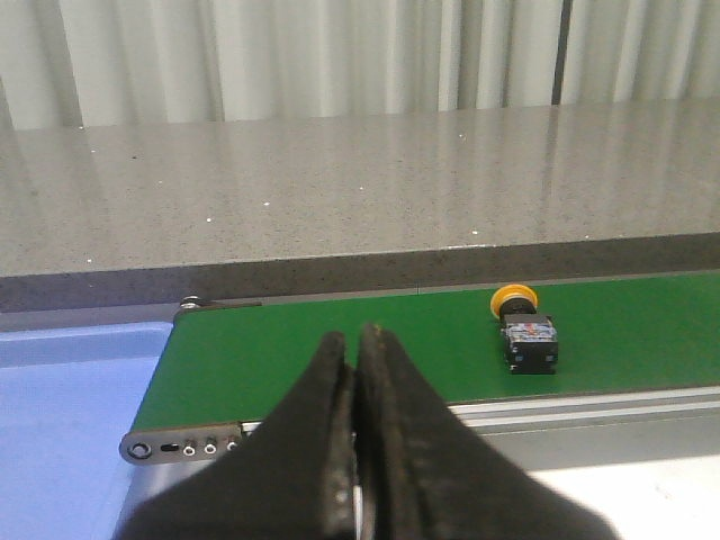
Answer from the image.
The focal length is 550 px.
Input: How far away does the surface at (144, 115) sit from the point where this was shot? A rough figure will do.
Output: 113 centimeters
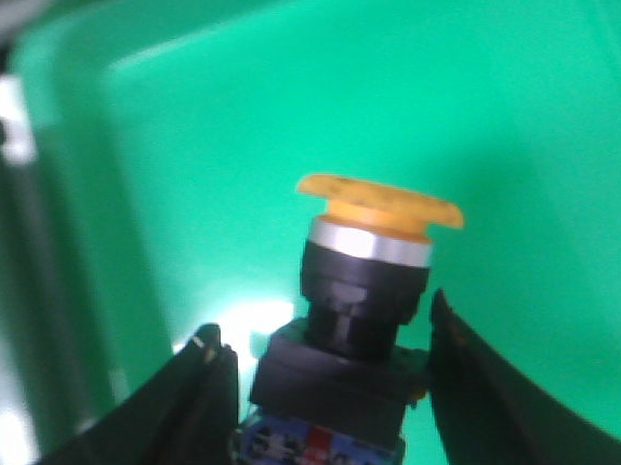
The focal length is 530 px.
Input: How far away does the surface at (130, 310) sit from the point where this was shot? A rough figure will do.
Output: 21 centimeters
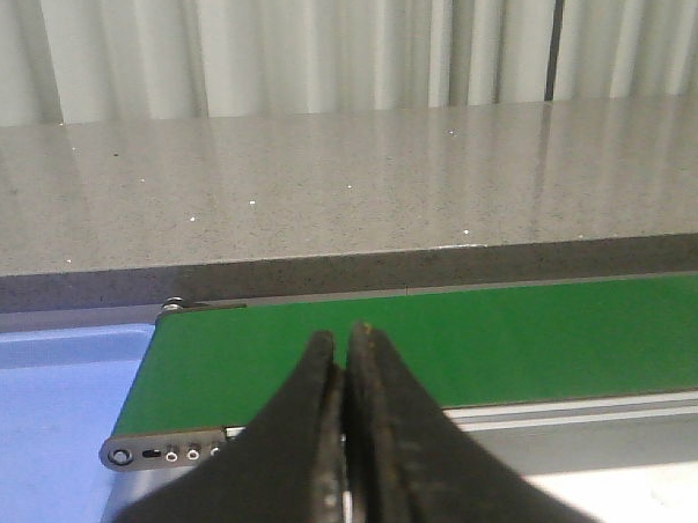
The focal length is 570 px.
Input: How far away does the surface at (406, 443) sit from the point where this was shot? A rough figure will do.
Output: 7 centimeters
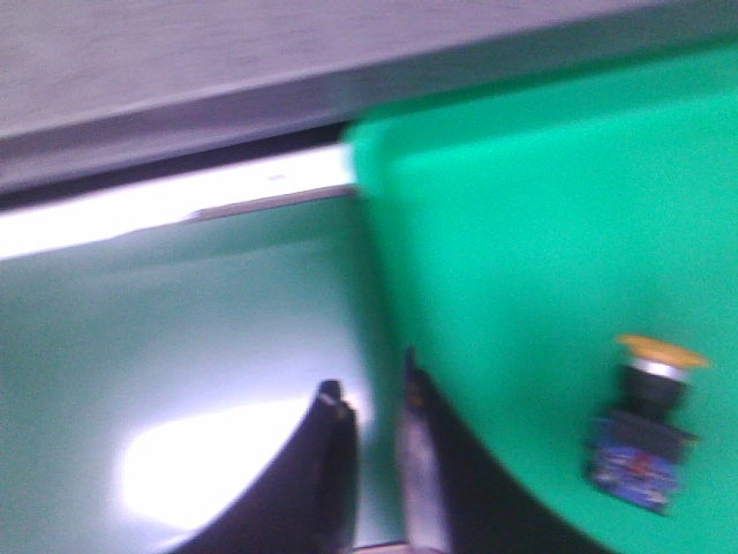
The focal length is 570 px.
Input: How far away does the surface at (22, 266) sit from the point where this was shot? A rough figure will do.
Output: 26 centimeters
